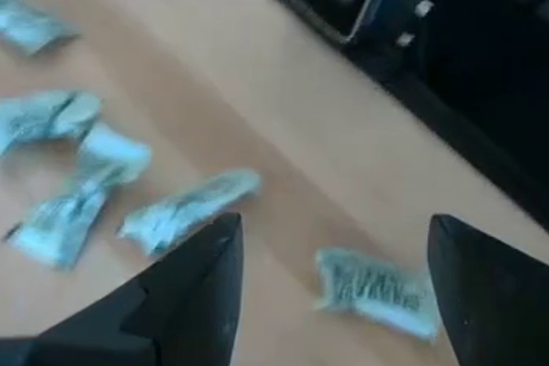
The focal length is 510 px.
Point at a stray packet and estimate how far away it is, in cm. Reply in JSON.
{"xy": [372, 290], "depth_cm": 17.2}
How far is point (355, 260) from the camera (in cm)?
17.7
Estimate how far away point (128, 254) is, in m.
0.181
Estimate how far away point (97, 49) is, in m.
0.231
